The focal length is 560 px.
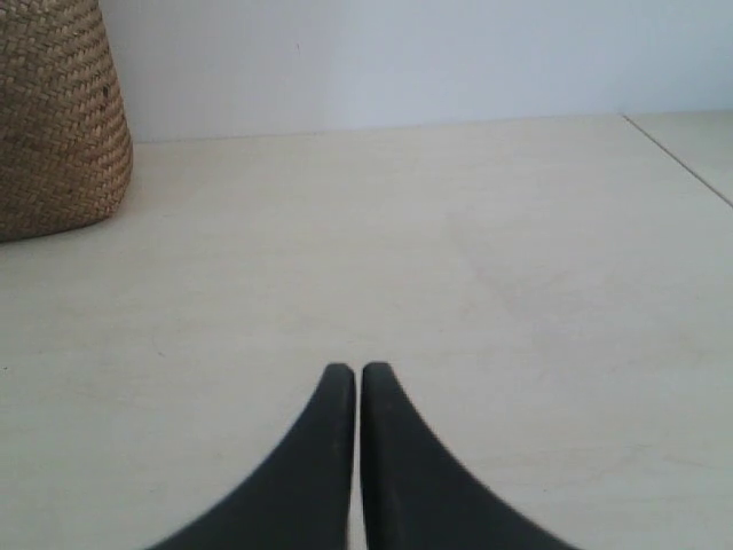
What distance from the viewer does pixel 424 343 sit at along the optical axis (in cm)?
37.3

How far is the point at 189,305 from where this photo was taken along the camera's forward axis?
1.353 ft

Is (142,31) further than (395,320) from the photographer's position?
Yes

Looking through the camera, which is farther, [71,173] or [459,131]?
[459,131]

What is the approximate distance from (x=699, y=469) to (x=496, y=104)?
463mm

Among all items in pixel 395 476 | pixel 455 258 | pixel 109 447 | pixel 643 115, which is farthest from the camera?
pixel 643 115

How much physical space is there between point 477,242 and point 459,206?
59mm

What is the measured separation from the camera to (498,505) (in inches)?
2.69

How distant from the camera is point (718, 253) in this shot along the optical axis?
438 mm

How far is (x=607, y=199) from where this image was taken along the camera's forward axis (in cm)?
51.2

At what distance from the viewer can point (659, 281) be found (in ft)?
1.358

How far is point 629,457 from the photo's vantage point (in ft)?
0.979

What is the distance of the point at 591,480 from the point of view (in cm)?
28.8

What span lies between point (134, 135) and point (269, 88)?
0.546 feet

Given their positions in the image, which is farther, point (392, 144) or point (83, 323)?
point (392, 144)

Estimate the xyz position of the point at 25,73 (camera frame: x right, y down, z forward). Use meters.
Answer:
(-0.248, -0.129, 0.416)

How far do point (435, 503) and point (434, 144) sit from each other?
57.6cm

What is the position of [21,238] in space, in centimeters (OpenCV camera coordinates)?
(-29.5, -0.9, 48.9)

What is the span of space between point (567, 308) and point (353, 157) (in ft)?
0.970

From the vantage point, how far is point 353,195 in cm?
53.7

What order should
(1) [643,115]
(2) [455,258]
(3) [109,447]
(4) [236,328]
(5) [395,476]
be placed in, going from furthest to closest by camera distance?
1. (1) [643,115]
2. (2) [455,258]
3. (4) [236,328]
4. (3) [109,447]
5. (5) [395,476]

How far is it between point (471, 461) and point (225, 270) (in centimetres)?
24.0

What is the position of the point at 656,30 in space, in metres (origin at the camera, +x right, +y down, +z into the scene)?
(0.318, -0.239, 0.621)
